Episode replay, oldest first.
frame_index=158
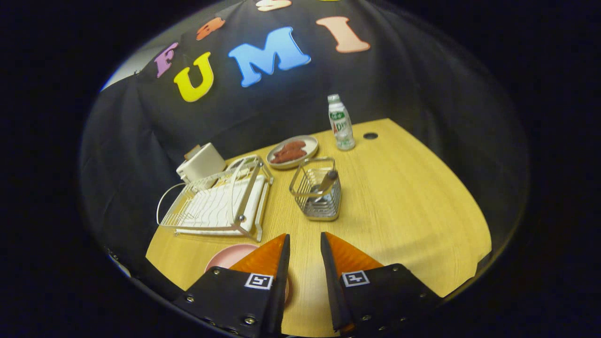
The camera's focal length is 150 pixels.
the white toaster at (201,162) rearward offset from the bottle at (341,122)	13 cm
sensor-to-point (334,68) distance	47 cm
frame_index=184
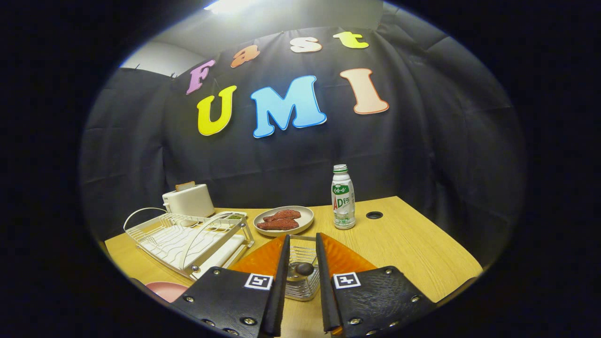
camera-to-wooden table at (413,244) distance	23 cm
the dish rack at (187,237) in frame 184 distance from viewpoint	35 cm
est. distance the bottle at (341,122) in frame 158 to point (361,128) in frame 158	24 cm
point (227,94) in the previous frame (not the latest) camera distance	57 cm
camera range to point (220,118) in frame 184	68 cm
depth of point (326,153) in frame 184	61 cm
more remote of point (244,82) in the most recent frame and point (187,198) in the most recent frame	Point (244,82) in the most recent frame
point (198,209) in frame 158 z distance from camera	45 cm
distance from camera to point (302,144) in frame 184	62 cm
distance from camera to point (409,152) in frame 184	55 cm
